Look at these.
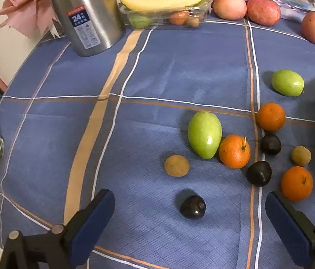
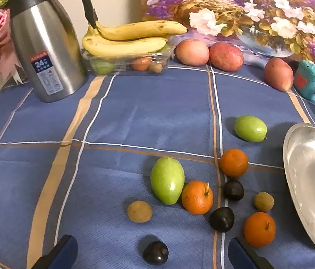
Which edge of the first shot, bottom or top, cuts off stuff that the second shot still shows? top
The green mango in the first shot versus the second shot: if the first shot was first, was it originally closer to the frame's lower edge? no
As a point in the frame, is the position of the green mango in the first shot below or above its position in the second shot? above
